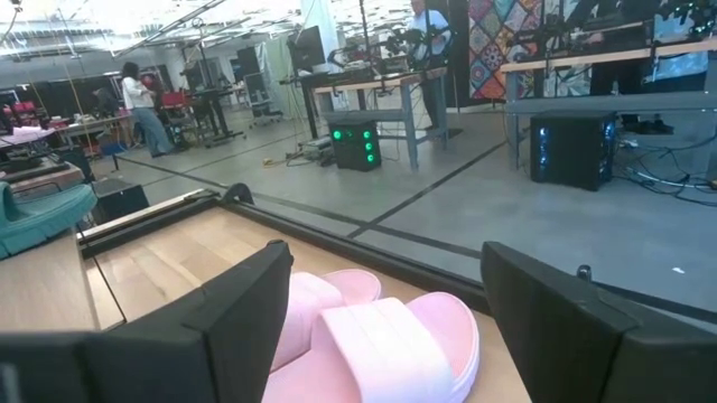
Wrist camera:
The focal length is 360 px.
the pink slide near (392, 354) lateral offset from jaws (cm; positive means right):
+1.5
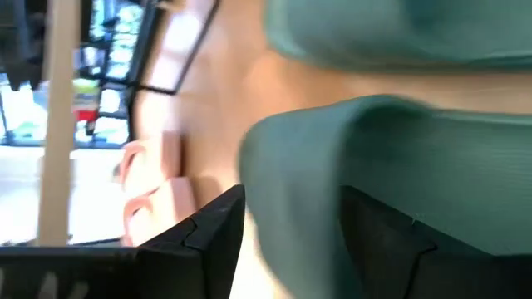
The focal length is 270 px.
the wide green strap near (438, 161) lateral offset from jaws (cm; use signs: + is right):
+6.6
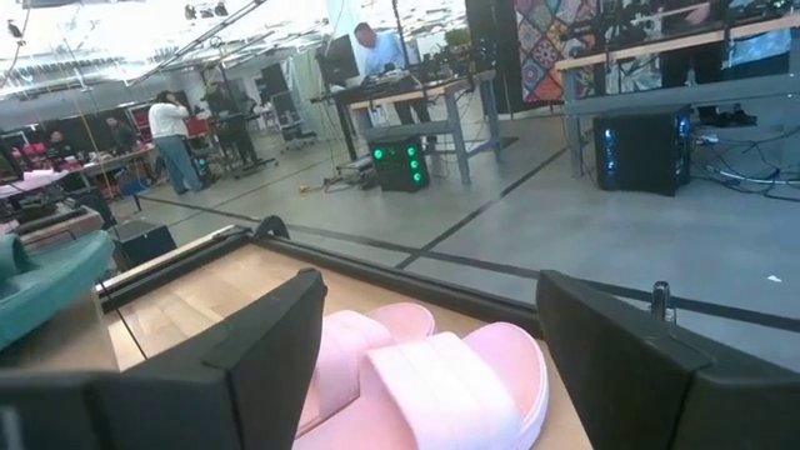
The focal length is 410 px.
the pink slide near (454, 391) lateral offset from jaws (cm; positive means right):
+2.5
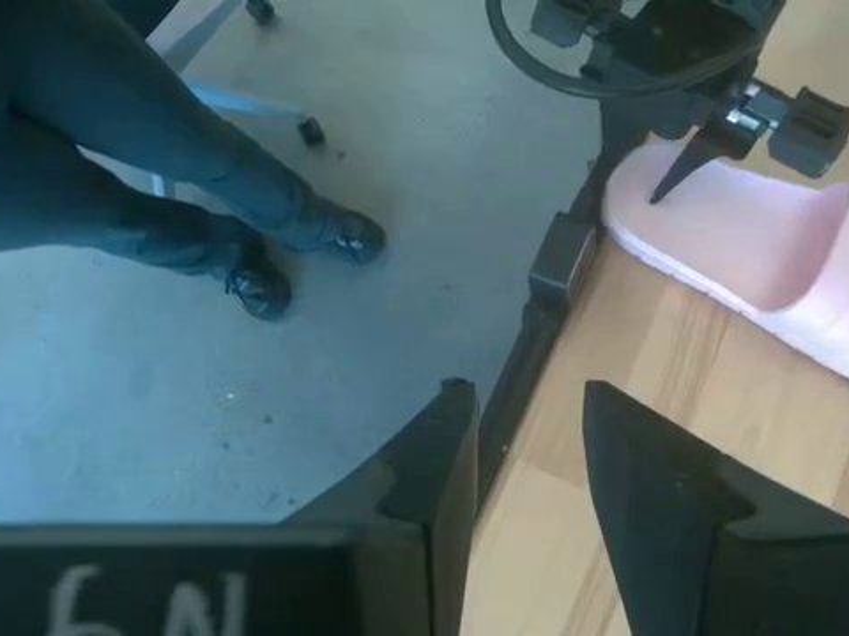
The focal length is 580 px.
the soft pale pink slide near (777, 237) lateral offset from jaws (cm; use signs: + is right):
+18.6
